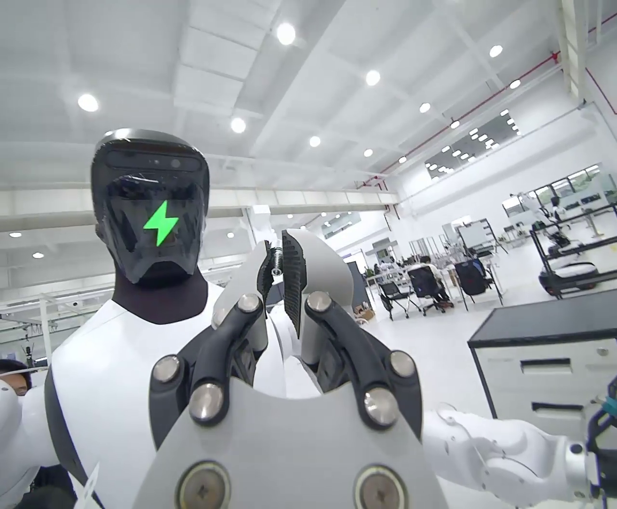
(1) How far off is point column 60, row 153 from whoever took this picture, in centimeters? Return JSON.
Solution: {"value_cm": 349.9}
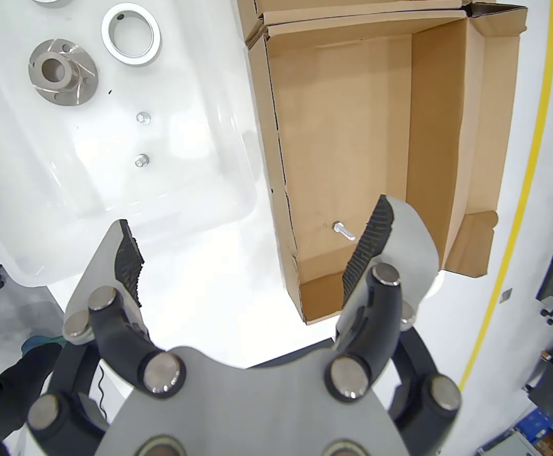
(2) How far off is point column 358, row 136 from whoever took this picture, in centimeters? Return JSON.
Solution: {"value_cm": 30.9}
